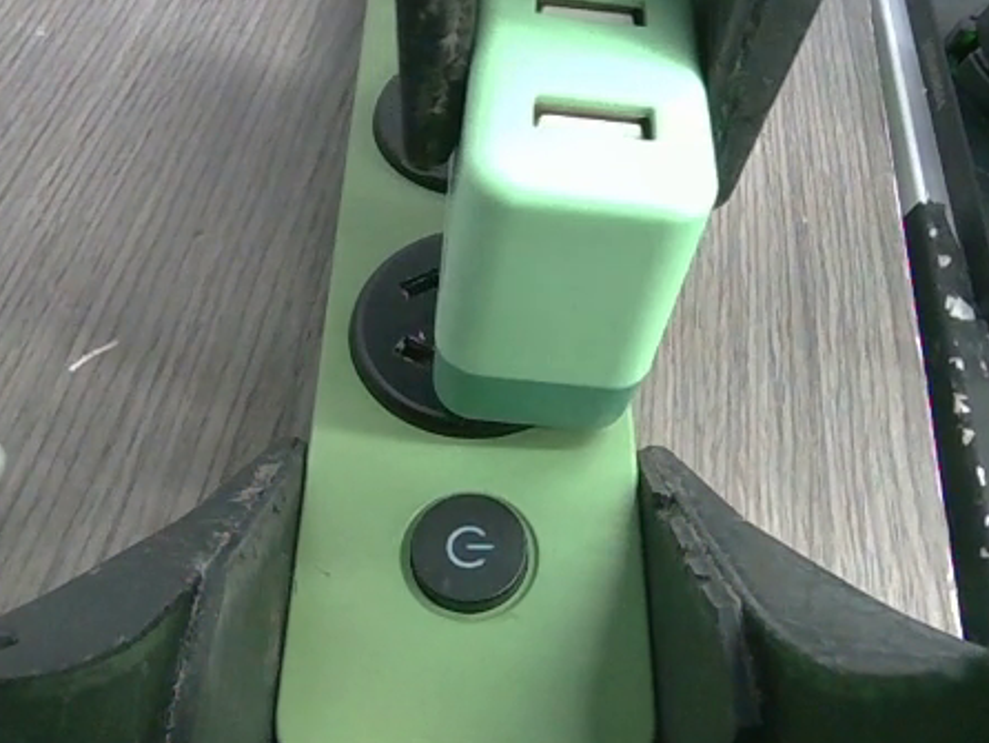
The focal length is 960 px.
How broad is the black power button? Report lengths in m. 0.015m.
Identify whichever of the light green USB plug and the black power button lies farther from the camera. The black power button.
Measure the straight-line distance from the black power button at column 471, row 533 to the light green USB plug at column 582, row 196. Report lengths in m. 0.049m.
